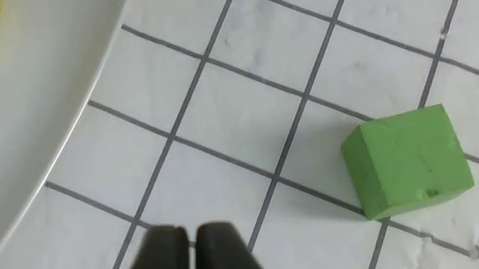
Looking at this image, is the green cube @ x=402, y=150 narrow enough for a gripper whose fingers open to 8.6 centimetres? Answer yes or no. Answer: Yes.
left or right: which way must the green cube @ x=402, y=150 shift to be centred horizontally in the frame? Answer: Left.
